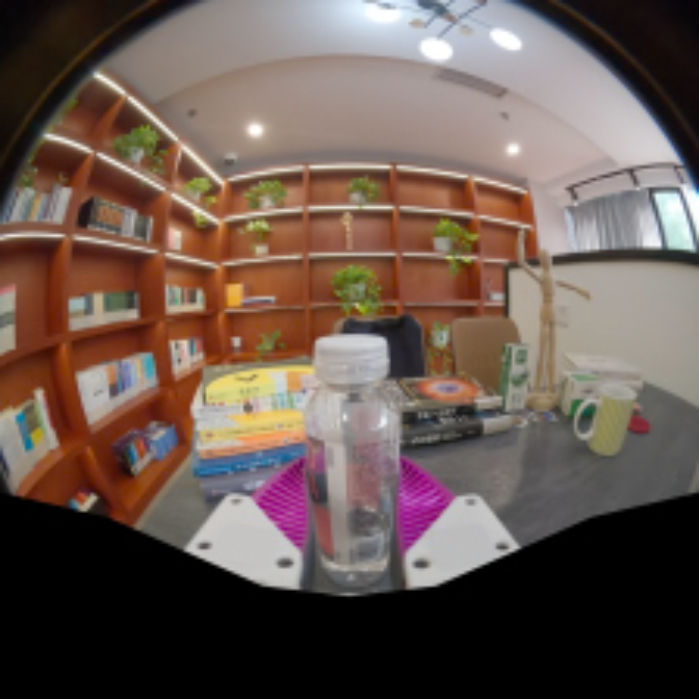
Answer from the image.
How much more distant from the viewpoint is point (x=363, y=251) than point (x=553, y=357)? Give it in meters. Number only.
1.78
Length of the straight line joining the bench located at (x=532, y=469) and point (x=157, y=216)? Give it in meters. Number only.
2.09
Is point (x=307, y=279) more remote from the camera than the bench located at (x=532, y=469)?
yes
